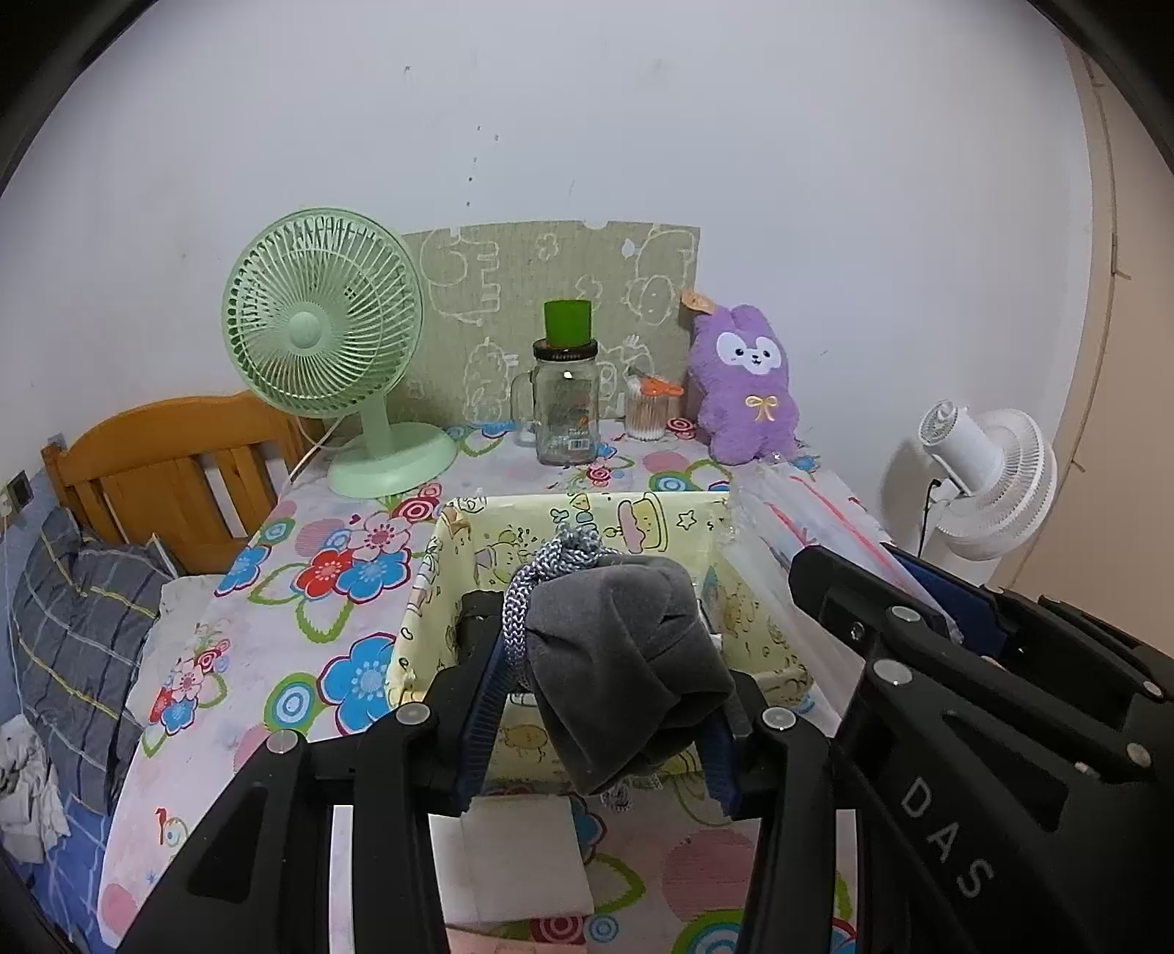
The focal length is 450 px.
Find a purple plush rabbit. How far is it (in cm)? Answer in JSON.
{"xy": [748, 415], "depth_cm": 51.0}
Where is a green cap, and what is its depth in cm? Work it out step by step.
Location: (569, 319)
Edge pixels: (544, 323), (591, 323)
Span in pixels = 591 - 544 = 47 px
True span ≈ 4.9 cm
Depth = focal length * true span / span in pixels = 450 * 4.9 / 47 = 46.9 cm
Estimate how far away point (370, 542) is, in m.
0.41
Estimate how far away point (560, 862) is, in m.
0.17
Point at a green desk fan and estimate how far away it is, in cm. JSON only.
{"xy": [323, 306], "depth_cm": 31.4}
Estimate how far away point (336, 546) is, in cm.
40.2
